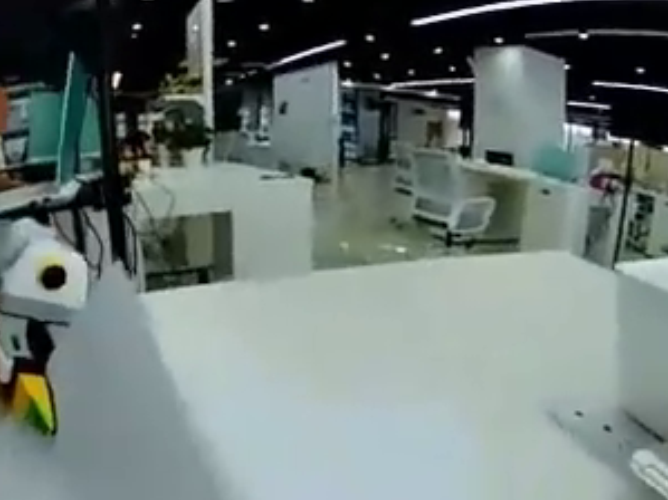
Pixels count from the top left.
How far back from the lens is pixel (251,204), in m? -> ~2.08 m
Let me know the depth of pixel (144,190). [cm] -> ~192 cm
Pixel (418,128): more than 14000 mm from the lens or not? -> no
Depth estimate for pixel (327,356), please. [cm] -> ~48 cm
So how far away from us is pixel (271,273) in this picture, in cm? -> ~220 cm
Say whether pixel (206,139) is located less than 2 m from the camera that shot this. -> no
